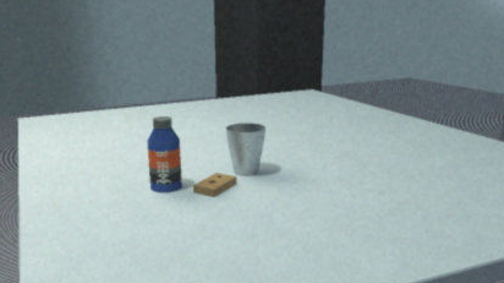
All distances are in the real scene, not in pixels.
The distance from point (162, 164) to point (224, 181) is 0.103 meters.
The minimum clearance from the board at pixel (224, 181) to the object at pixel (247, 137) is 0.034 meters.
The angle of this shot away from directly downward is 74°.
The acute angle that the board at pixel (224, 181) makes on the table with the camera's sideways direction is 61°.
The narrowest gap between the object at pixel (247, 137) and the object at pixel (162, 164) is 0.089 meters.
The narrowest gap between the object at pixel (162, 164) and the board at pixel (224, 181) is 0.028 meters.
